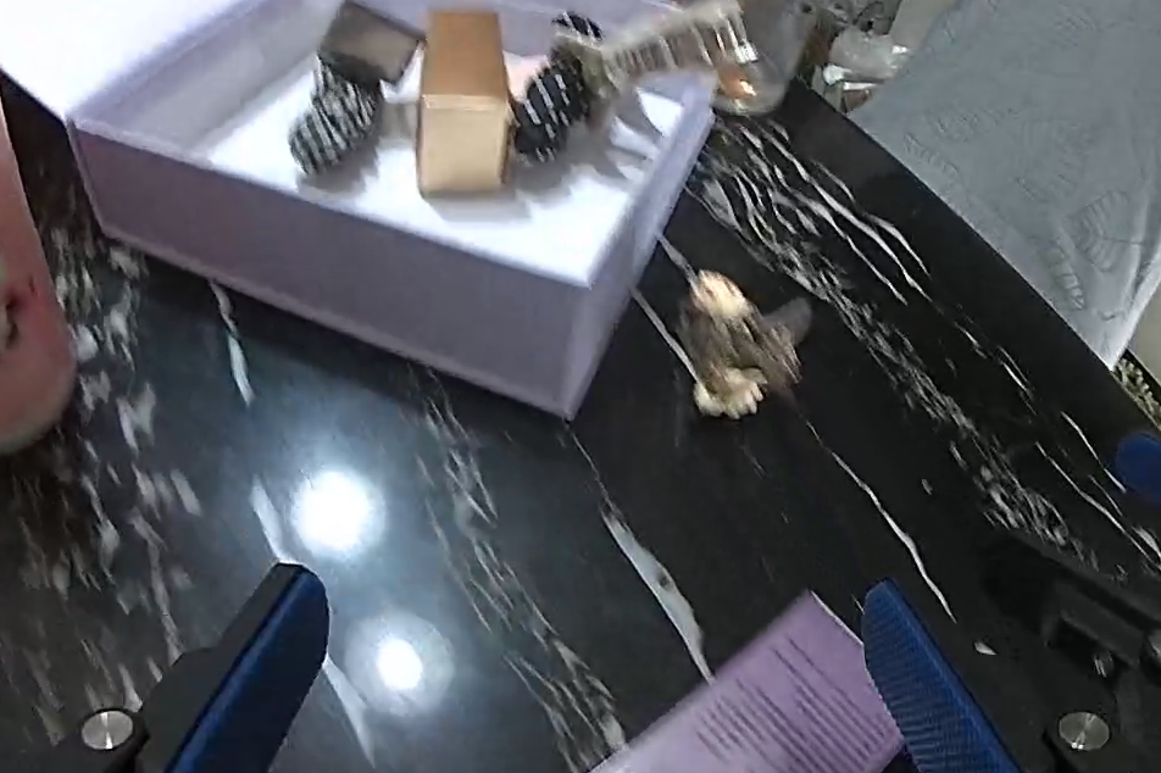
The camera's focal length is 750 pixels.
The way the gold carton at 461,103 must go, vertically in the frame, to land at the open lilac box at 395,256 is down.
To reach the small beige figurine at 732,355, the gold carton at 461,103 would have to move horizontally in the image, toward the right.
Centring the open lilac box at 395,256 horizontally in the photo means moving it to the right.
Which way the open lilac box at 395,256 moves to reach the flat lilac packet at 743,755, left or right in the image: right.
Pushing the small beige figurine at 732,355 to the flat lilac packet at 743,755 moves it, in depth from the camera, closer
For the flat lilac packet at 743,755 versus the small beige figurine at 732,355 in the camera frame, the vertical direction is down.
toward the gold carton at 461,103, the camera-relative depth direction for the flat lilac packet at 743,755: farther
